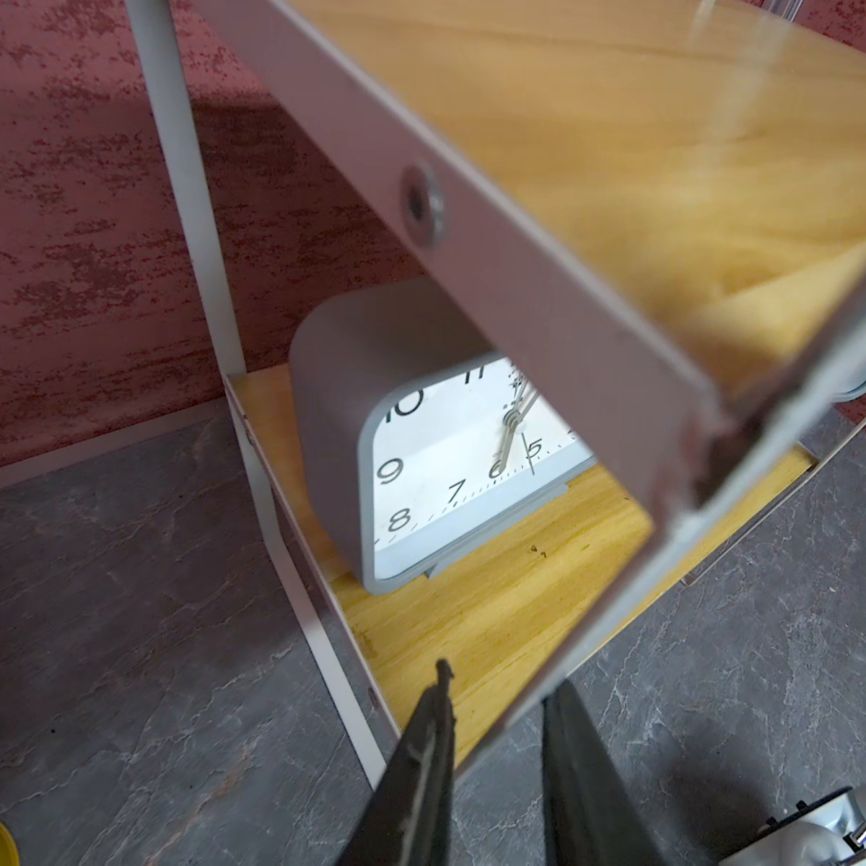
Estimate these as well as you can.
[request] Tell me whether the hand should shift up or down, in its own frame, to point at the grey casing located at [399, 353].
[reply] up
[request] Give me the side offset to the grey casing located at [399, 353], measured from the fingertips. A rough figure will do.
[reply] 3 cm to the left
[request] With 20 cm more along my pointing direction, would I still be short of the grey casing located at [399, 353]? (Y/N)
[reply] N
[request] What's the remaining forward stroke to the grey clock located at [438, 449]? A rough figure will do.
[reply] ~8 cm
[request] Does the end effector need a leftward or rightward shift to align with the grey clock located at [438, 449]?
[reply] left
